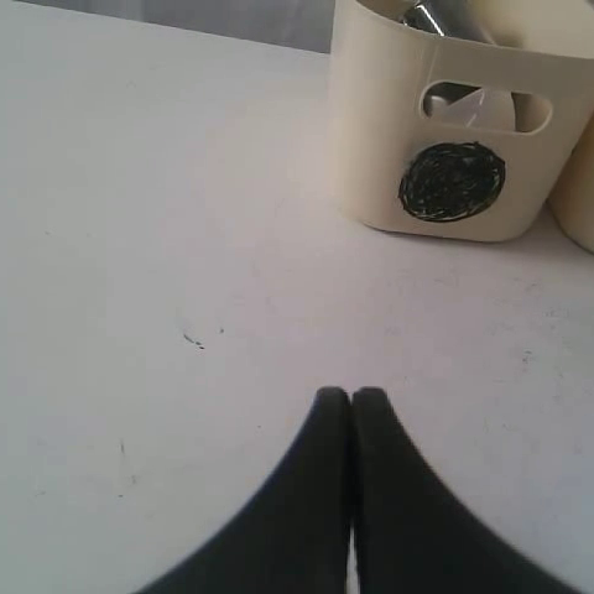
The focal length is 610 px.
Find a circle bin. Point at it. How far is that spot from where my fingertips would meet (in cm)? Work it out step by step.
Where the fingertips would meet: at (350, 431), depth ≈ 12.0 cm
Circle bin: at (375, 137), depth ≈ 37.1 cm
Ahead = object depth − fingertip depth = 37.1 − 12.0 = 25.1 cm
Right of the fingertips ≈ 1.9 cm
Down from the fingertips ≈ -11.2 cm
Total distance = √(ahead² + right² + down²) = √(25.1² + 1.9² + (-11.2)²) = 27.6 cm
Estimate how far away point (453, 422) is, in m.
0.30
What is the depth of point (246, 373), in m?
0.30
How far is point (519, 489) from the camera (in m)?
0.28
